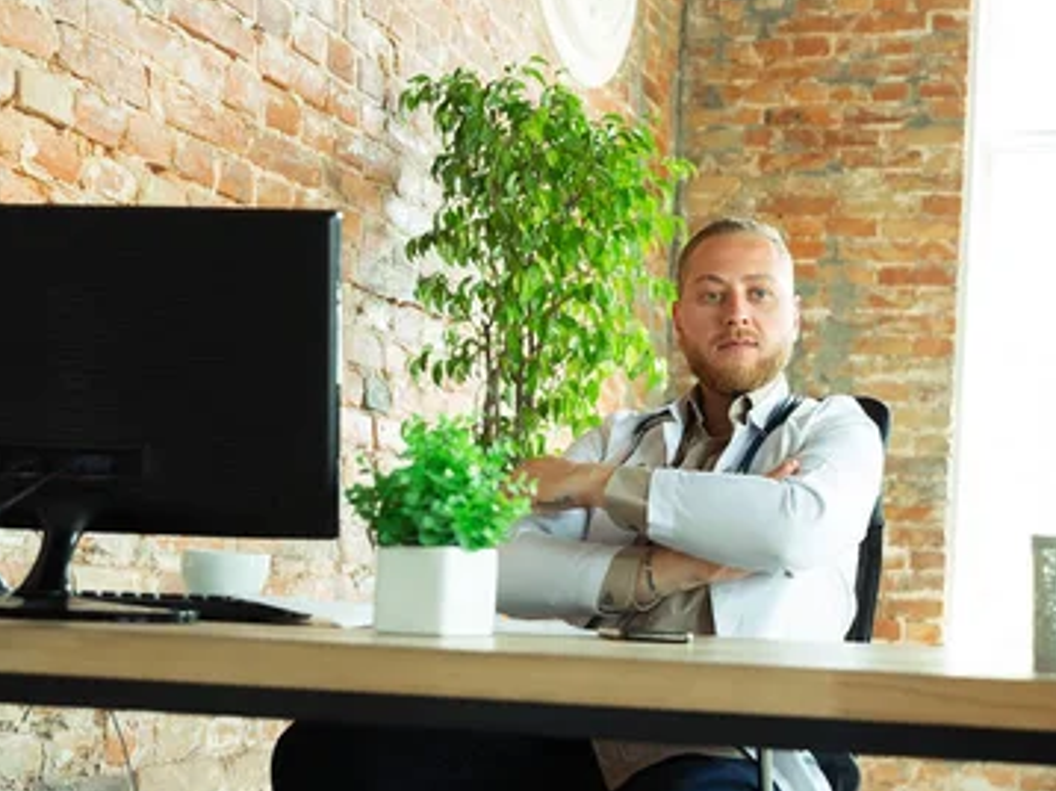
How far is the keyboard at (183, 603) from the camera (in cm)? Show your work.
Edges: (80, 597), (312, 616)
Actual size ≈ 23.1 cm
Size in pixels = √((312 − 80)² + (616 − 597)²) = 233 px
Focal length ≈ 1740 px
Distance = focal length × actual size / size in pixels = 1740 × 23.1 / 233 = 172.5 cm
